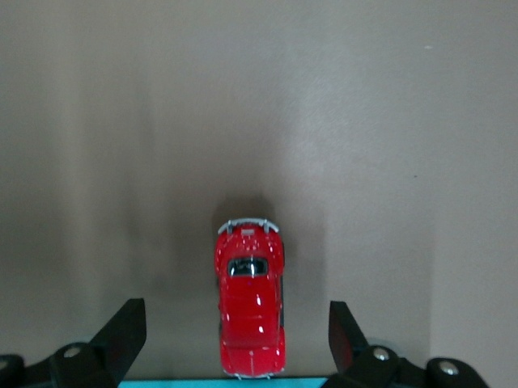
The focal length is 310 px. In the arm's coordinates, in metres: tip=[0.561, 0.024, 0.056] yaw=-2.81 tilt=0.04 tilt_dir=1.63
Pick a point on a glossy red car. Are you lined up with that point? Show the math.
Glossy red car: at (248, 258)
Spot straight below the gripper: (242, 291)
Offset right in the picture: about 0.004 m
Offset up in the picture: about 0.019 m
Picture right, in the arm's axes = (cos(yaw), sin(yaw)) = (cos(-2.81), sin(-2.81)) = (-0.946, -0.326)
Picture up, in the arm's axes = (-sin(yaw), cos(yaw)) = (0.326, -0.946)
Move = offset right * picture right + offset up * picture up = 0.004 * (-0.946, -0.326) + 0.019 * (0.326, -0.946) = (0.002, -0.019) m
Target = tip + move = (0.561, 0.024) + (0.002, -0.019) = (0.563, 0.005) m
Length of the move = sqrt(0.002^2 + (-0.019)^2) = 0.019 m
Lined up (within 0.02 m)? 0.019 < 0.02, so yes
